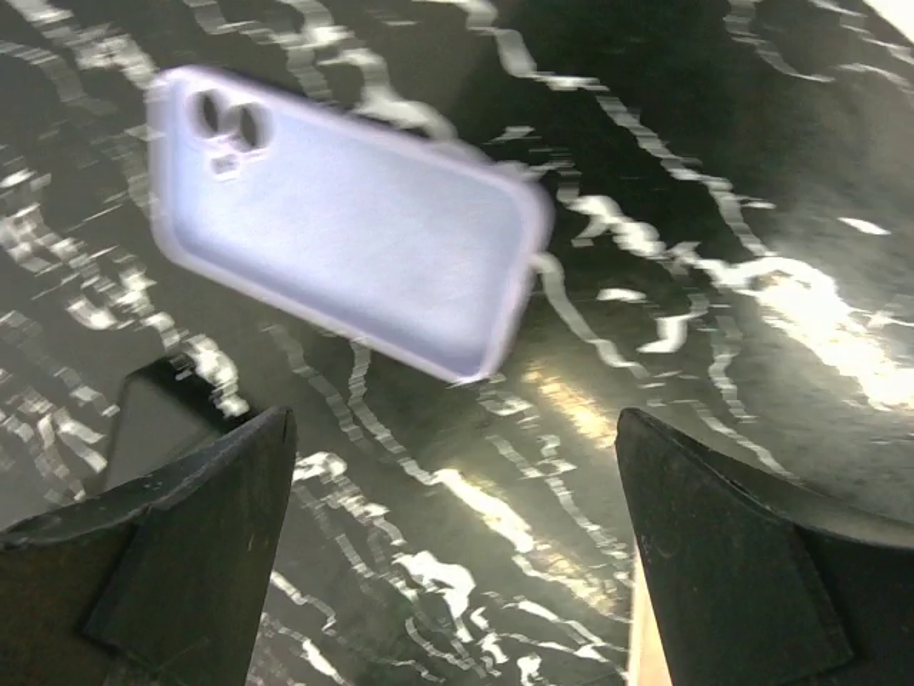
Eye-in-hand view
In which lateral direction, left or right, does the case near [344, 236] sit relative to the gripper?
left
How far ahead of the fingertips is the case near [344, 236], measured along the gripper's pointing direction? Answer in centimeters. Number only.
8.8
